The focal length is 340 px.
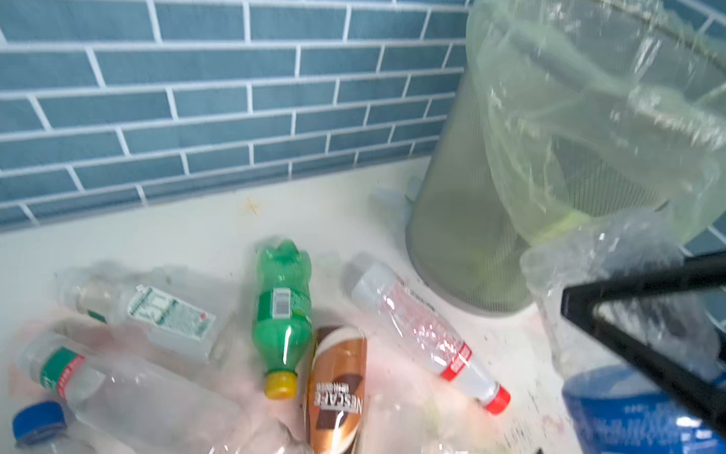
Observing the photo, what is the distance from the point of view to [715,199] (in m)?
0.233

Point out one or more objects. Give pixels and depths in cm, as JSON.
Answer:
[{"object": "crumpled blue-label bottle", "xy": [663, 449], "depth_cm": 13.2}, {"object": "bin", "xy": [462, 193], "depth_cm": 38.4}]

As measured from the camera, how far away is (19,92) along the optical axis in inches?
13.72

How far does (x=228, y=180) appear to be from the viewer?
54.1 centimetres

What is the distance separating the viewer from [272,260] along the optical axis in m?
0.389

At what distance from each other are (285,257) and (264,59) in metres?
0.231

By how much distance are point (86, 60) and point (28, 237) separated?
203 mm

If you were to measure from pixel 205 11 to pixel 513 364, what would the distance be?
51.7cm

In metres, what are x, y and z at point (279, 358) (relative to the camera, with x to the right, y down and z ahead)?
(-0.083, 0.122, 0.325)

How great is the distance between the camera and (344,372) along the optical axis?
0.308 metres

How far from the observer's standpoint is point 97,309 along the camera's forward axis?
12.57 inches

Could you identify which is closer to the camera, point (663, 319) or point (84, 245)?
point (663, 319)

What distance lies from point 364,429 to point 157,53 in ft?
1.413

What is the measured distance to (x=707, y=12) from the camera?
472 millimetres

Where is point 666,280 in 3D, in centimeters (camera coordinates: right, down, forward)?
(11.3, 1.9, 12.9)

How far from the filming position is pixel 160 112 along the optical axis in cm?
42.7

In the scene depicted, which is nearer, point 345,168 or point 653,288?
point 653,288

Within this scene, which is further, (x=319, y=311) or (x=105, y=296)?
(x=319, y=311)
